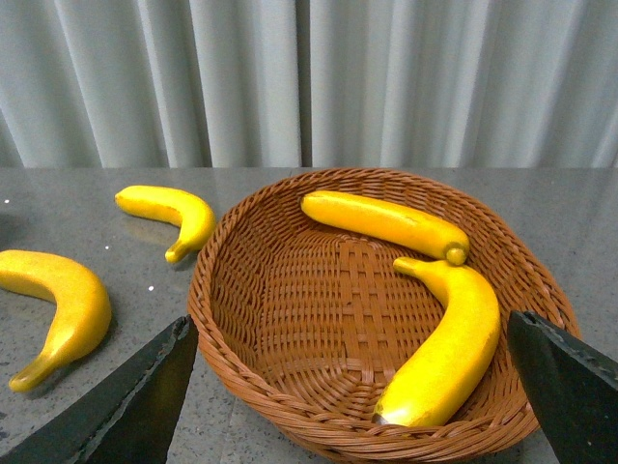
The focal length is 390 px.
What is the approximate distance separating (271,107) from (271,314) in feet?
1.34

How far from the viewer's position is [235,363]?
203mm

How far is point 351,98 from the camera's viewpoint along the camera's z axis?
622 mm

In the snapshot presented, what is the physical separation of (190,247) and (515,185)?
1.577ft

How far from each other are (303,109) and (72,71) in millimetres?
376

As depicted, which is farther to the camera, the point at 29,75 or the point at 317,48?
the point at 29,75

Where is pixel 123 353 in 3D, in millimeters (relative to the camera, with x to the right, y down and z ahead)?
(-146, 91, 299)

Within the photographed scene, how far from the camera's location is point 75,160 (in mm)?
695

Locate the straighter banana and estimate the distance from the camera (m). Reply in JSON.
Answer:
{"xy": [386, 220], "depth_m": 0.384}

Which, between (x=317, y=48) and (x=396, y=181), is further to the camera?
(x=317, y=48)

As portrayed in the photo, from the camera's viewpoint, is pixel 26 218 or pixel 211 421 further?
pixel 26 218

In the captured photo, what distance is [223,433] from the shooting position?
24.2cm

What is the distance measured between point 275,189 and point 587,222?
0.39 m

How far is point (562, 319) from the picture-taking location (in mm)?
237

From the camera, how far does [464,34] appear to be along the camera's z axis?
55.5 centimetres

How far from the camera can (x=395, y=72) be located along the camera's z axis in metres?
0.58

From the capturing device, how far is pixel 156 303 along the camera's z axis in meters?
0.35

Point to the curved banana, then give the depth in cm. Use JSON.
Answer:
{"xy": [449, 343], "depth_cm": 24.2}

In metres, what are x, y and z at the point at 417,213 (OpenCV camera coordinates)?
(0.107, -0.023, 0.381)
